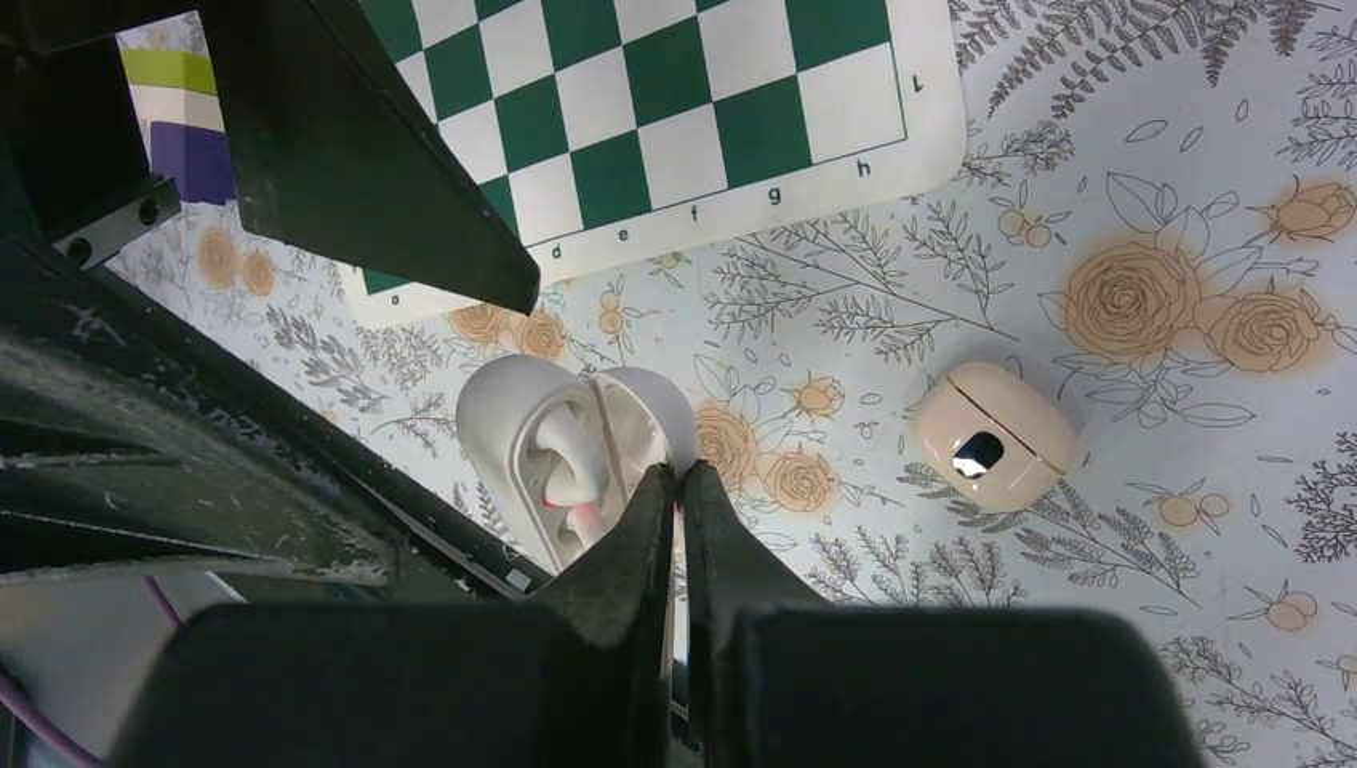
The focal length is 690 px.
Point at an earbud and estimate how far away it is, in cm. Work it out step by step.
Location: (576, 476)
Opposite edges: (560, 405), (579, 504)
Size in pixels = √((579 - 560)² + (504 - 405)²) = 101 px
Real size ≈ 2.1 cm
Distance = focal length · real size / size in pixels = 690 · 2.1 / 101 = 14.3 cm
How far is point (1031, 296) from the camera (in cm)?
25.5
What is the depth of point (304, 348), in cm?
42.2
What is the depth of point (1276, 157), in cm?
22.0
